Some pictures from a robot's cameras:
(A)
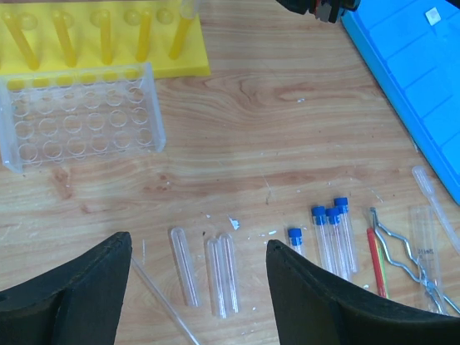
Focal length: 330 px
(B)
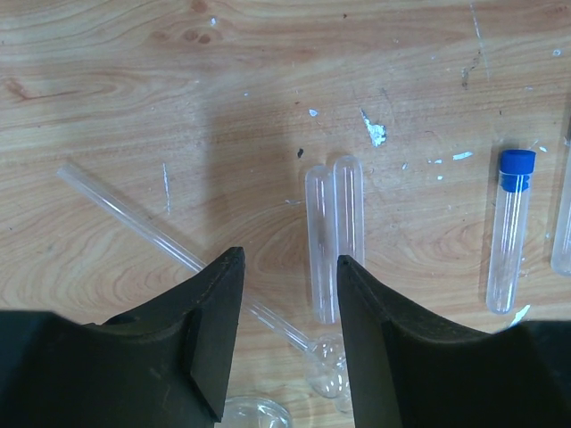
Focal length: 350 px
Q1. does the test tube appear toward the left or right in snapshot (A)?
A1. right

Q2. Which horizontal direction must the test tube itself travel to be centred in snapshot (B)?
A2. left

